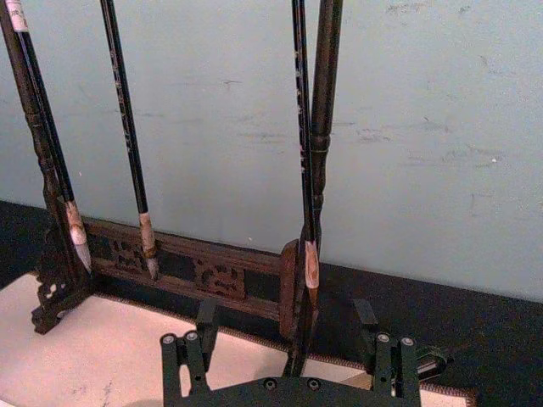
Work out how far the spot at (423,136) is from the camera's viewpoint.

33.6 centimetres

How far is it from the spot at (75,262) over to the spot at (311,336)?

24.9 centimetres

Depth reading at the spot at (159,203)?

49.5 centimetres

Can you tell how far the spot at (75,262) is from the camera?

33.8 centimetres

How far does the camera sit from the spot at (301,298)?

24.2 centimetres

